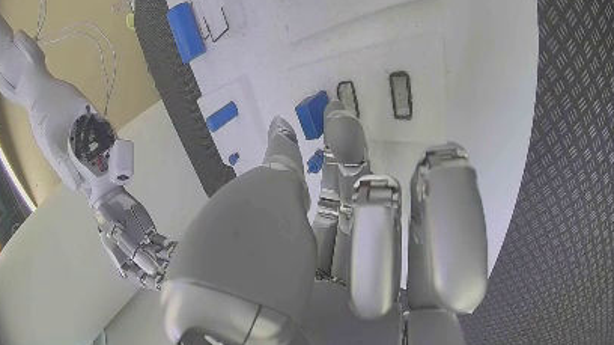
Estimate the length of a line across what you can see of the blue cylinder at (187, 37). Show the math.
Real size ≈ 6.1 cm
Endpoints: (176, 4), (194, 57)
Size in the image = √((194 - 176)² + (57 - 4)²) = 56 px
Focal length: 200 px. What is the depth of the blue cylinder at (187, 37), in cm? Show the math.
Distance = focal length · real size / size in the image = 200 · 6.1 / 56 = 21.8 cm
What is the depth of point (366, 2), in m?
0.093
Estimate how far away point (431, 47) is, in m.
0.084
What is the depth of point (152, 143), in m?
1.310
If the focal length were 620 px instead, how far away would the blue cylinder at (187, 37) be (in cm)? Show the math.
Distance = focal length · real size / size in the image = 620 · 6.1 / 56 = 67.5 cm
